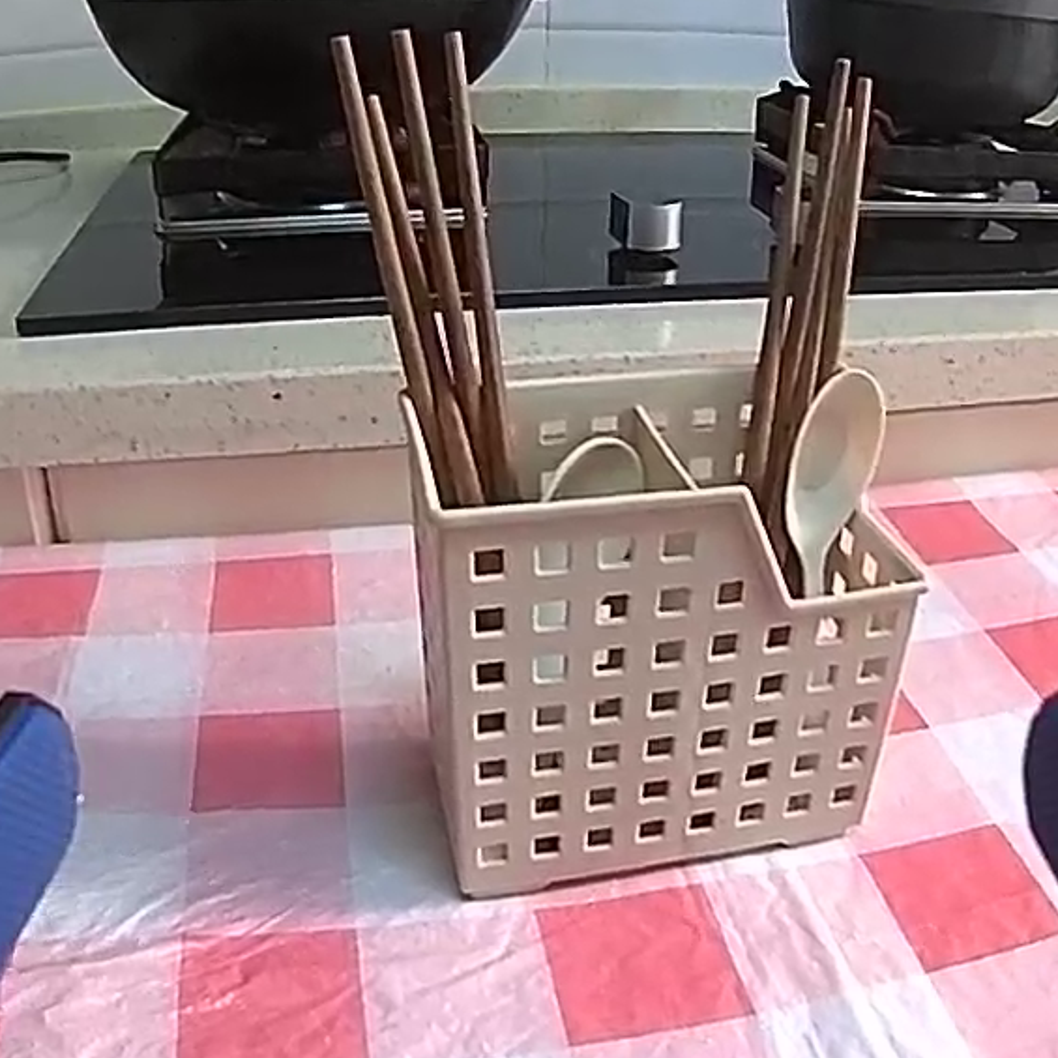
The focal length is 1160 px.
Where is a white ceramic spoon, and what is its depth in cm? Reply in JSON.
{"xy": [841, 427], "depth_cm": 36.8}
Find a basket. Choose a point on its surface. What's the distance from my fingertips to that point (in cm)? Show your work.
Where the fingertips would meet: pixel (550, 682), depth ~ 13.1 cm
Basket: pixel (633, 690), depth ~ 32.4 cm
Forward = object depth - fingertip depth = 32.4 - 13.1 = 19.3 cm
Right of the fingertips ~ 2.4 cm
Down from the fingertips ~ 5.4 cm
Total distance = sqrt(forward**2 + right**2 + down**2) = sqrt(19.3**2 + 2.4**2 + 5.4**2) = 20.2 cm
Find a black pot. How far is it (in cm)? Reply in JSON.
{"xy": [967, 30], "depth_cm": 74.3}
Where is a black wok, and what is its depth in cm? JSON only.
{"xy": [238, 47], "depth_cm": 66.0}
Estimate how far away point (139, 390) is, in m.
0.501
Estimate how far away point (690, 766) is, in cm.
34.1
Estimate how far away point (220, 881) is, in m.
0.349
